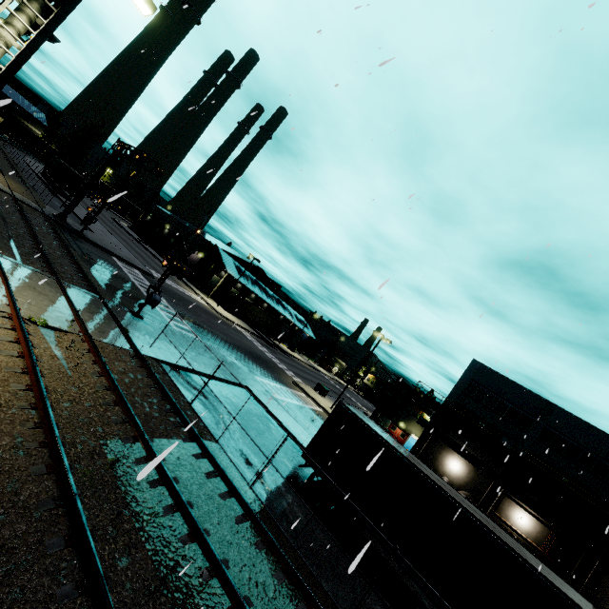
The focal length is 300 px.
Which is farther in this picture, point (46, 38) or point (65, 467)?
point (46, 38)

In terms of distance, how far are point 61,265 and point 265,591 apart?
18.5 metres

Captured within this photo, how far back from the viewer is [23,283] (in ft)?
38.5

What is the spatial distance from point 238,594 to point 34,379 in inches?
264

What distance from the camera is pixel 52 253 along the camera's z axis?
702 inches

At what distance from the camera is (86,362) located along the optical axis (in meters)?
9.87

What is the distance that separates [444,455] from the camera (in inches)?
1378

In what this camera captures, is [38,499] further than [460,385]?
No

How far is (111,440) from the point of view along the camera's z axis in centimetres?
761

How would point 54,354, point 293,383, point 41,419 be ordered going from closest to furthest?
point 41,419 → point 54,354 → point 293,383

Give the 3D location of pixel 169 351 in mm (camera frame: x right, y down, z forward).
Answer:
(-6996, 2447, 15820)

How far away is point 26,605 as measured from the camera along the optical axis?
3.92 meters

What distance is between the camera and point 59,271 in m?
15.8

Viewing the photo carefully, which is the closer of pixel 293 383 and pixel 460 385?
pixel 293 383

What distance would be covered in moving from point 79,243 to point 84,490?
25.7 metres

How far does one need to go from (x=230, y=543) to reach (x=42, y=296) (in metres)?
11.3

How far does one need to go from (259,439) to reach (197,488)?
7.02 m

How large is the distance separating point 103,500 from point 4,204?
79.6ft

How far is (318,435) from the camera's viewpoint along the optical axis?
1302 cm

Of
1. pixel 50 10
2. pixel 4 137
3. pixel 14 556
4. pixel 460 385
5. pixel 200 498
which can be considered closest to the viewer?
pixel 14 556

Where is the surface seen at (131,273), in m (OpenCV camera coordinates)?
(-16.13, -2.89, 28.44)

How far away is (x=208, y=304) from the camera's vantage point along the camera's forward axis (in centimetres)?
4516

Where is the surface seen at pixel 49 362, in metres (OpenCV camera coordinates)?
(-7.29, 1.65, 8.73)
